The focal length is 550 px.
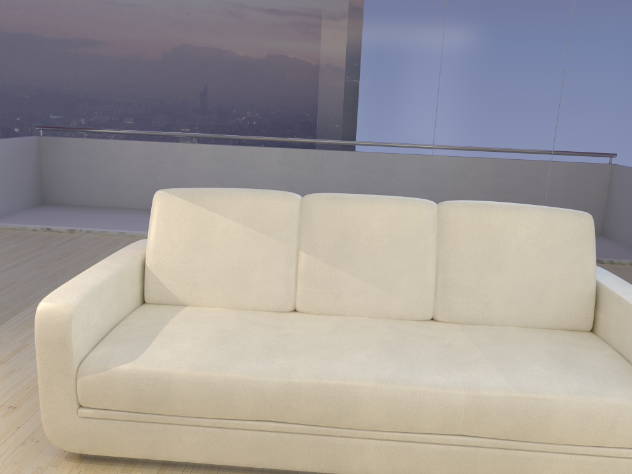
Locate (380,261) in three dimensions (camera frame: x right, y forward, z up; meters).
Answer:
(0.26, 2.23, -0.10)

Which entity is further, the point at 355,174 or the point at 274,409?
the point at 355,174

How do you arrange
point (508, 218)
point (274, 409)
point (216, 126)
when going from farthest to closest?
point (216, 126) > point (508, 218) > point (274, 409)

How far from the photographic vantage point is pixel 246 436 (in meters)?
1.79

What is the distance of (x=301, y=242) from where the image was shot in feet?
7.51

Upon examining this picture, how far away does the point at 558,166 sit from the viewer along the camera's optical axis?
462 centimetres

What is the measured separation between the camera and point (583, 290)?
2194 mm

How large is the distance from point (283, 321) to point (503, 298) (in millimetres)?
887

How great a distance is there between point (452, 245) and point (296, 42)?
9.14 m

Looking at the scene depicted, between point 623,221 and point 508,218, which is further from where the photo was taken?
point 623,221

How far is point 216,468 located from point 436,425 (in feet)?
2.48

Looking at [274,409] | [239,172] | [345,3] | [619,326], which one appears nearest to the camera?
[274,409]

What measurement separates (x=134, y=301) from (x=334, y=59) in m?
3.00

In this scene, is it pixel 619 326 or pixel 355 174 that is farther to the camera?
pixel 355 174

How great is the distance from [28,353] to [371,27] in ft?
11.3

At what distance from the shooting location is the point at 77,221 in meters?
5.31

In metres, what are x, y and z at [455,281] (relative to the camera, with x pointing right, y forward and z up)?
(0.57, 2.22, -0.18)

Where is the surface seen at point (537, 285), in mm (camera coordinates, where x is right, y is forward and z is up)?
(890, 2195, -194)

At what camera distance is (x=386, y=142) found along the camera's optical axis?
4664mm

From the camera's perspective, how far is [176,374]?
69.3 inches

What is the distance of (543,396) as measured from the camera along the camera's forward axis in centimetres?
171

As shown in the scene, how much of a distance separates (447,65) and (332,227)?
2805mm

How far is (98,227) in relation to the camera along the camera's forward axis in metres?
5.10
